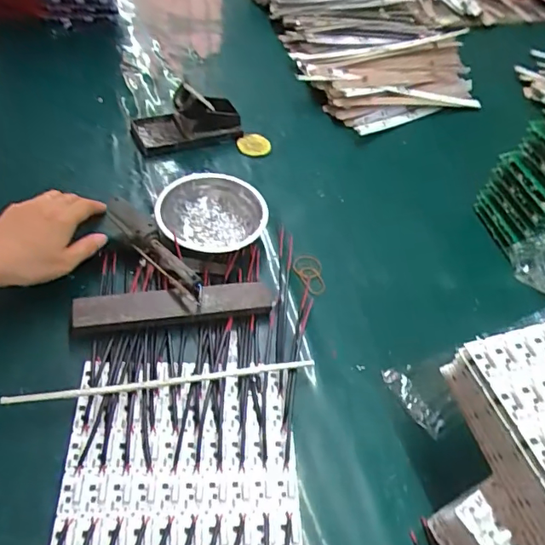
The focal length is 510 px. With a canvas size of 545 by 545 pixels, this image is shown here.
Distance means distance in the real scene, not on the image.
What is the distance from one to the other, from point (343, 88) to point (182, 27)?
1892 millimetres

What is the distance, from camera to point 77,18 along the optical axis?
0.856 meters

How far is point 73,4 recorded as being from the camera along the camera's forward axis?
0.851m

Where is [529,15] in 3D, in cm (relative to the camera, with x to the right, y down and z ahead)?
(55.2, -55.2, 109.6)

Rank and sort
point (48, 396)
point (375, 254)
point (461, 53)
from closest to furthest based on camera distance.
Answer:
point (48, 396) → point (375, 254) → point (461, 53)

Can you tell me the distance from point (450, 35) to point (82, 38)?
624 millimetres

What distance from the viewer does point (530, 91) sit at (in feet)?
3.006

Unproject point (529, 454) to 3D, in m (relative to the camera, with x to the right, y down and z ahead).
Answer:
(0.181, 0.128, 0.359)

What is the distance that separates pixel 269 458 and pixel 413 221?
0.399m

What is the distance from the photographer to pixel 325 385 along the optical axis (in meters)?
0.512

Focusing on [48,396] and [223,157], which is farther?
[223,157]

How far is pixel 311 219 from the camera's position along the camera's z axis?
680mm

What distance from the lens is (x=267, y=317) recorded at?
55.5 centimetres

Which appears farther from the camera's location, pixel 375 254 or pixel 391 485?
pixel 375 254

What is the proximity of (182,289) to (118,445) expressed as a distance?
0.528 feet

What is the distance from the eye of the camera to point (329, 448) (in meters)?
0.479

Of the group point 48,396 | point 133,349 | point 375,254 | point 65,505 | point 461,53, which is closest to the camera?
point 65,505

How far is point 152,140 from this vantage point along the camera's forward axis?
697 mm

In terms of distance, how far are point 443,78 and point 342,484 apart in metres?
0.701

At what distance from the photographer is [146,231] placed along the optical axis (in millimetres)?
562

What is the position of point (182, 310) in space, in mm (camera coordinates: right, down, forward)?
(-92, 39, 520)

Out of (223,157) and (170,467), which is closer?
(170,467)

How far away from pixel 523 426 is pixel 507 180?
0.375 m
